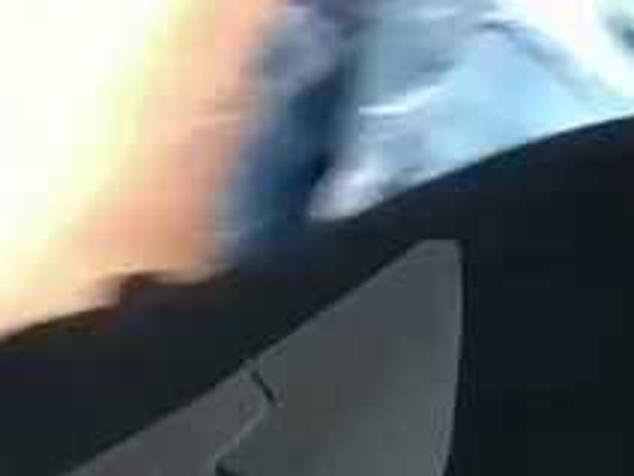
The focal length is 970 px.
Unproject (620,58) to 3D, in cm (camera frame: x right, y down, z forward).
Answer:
(7.6, -4.5, 23.3)

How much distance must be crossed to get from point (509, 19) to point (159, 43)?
115 millimetres

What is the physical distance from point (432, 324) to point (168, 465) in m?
0.04

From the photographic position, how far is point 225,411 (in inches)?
2.83

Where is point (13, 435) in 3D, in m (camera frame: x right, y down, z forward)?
(-0.062, 0.041, 0.224)

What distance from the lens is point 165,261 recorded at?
284 mm

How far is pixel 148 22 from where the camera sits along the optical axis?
289mm

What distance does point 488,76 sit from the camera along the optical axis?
0.22 metres

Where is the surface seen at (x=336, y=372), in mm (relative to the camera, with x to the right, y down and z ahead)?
(2, 10, 77)

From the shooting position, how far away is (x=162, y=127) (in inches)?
11.38

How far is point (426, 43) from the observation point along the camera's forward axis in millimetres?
222

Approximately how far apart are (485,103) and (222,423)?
0.16m

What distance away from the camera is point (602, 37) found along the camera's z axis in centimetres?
23.1

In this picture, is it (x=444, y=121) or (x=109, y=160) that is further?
(x=109, y=160)

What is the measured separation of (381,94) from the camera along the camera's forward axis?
228 millimetres

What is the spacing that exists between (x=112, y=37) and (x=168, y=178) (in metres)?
0.04

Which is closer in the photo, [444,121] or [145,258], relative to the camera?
[444,121]

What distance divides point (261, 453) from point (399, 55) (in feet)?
0.57

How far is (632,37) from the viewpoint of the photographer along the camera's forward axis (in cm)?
23.8

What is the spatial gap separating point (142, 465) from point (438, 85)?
16.1cm
